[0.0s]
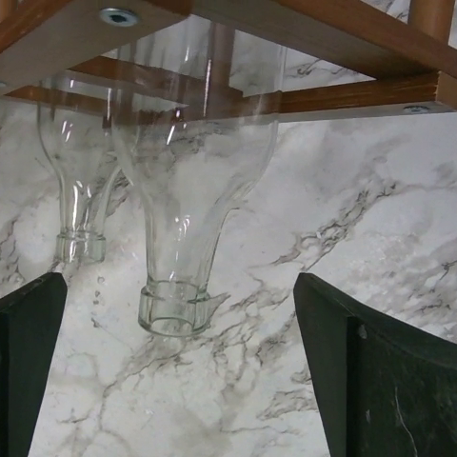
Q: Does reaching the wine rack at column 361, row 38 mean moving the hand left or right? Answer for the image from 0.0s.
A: Right for the wine rack at column 361, row 38.
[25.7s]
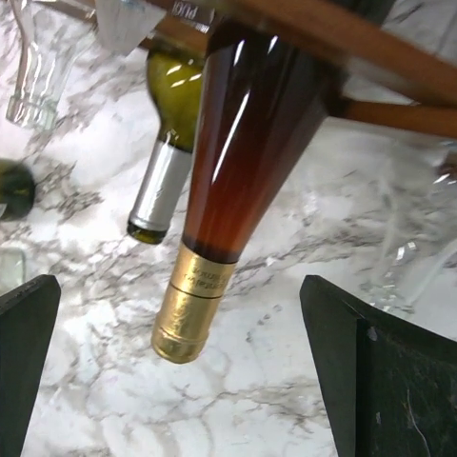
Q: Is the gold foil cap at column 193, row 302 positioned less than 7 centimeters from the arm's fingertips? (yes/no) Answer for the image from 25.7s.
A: yes
